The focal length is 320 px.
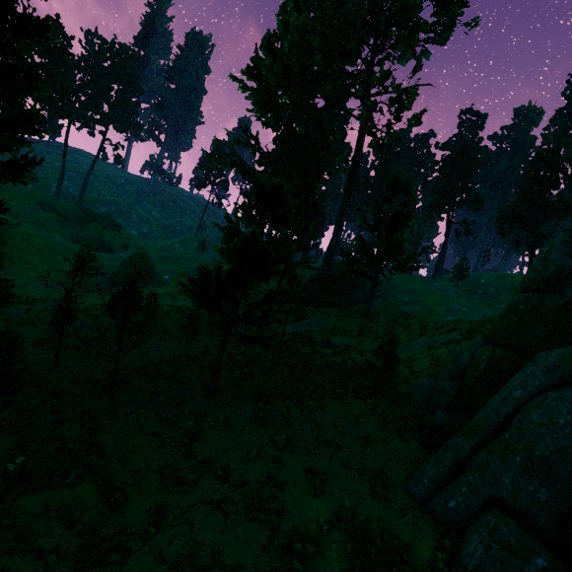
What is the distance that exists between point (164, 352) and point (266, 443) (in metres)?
16.1

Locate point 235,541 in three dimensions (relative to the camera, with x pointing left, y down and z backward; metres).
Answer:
(1.39, 6.98, -8.47)

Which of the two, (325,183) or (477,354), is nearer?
(477,354)

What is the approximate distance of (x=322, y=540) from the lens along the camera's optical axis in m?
8.79

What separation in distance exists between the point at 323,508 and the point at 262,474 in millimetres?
2332

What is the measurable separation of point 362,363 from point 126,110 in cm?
7480

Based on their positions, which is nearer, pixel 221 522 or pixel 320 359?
pixel 221 522

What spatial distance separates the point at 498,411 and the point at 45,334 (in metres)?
30.6

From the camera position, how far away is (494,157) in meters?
76.9

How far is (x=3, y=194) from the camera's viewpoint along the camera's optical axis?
50916mm

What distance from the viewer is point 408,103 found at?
3803cm

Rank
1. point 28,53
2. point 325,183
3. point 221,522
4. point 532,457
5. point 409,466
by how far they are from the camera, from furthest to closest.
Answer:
point 325,183, point 28,53, point 409,466, point 532,457, point 221,522

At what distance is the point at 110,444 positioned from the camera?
12.4 meters

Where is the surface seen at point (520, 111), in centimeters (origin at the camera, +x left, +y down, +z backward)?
(-5543, -4114, -7634)

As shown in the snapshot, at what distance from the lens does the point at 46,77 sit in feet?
180

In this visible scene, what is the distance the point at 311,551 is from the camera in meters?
8.35

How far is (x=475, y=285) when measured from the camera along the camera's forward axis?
58881 mm

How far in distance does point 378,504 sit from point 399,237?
25987 mm

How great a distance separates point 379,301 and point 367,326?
37.1 ft

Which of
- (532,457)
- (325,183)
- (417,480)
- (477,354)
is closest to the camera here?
(532,457)

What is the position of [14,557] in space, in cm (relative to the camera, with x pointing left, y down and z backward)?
(657, 657, -742)

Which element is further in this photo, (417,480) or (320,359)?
(320,359)

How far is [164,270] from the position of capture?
1834 inches
